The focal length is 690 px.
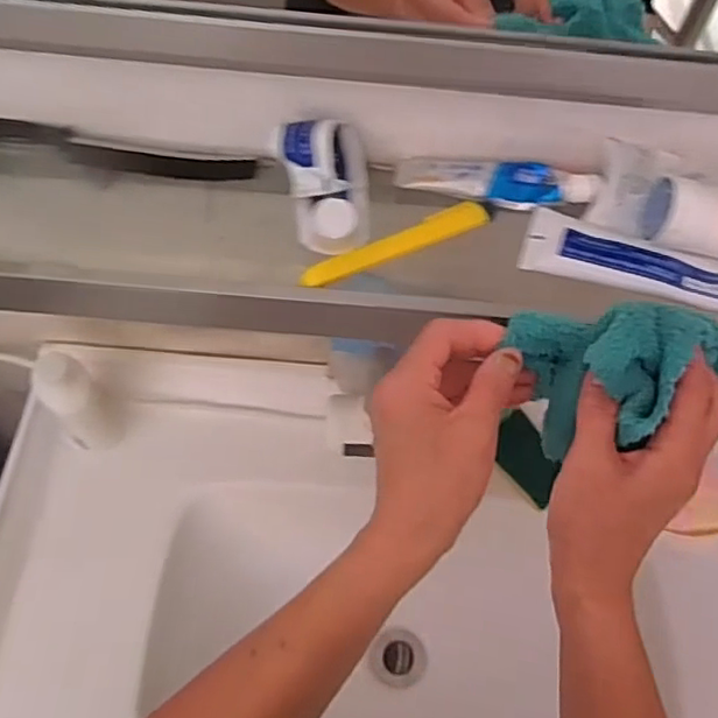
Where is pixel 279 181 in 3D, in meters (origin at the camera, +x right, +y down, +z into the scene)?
(-0.053, -0.118, 0.461)

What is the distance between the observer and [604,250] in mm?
427

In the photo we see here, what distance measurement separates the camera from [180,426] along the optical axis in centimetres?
70.7

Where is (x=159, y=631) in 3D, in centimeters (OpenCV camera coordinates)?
(-18.1, 24.6, 62.8)

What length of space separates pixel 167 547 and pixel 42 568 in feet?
0.364

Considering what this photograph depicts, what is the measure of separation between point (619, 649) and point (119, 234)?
382 mm

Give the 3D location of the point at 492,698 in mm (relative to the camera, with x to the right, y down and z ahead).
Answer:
(136, 347, 709)

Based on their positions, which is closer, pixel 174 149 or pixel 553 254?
pixel 553 254

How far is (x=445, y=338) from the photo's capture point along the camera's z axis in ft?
1.223

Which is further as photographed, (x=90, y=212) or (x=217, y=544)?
(x=217, y=544)

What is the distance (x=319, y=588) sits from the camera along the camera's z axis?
0.350 metres

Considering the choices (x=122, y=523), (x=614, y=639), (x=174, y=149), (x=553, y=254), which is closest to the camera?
(x=614, y=639)

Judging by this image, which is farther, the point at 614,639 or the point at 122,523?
the point at 122,523

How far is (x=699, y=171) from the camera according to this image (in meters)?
0.461

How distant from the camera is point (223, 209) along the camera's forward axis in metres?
0.462

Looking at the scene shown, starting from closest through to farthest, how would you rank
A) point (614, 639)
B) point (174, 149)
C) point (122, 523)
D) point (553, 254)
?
point (614, 639) → point (553, 254) → point (174, 149) → point (122, 523)

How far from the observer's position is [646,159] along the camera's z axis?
43.9 cm

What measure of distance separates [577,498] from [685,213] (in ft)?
0.581

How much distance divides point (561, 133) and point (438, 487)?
25.3 cm

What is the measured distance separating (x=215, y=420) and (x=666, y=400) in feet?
1.546

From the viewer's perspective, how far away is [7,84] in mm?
502

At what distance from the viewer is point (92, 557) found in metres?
0.652

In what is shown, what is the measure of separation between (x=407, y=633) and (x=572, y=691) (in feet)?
1.301
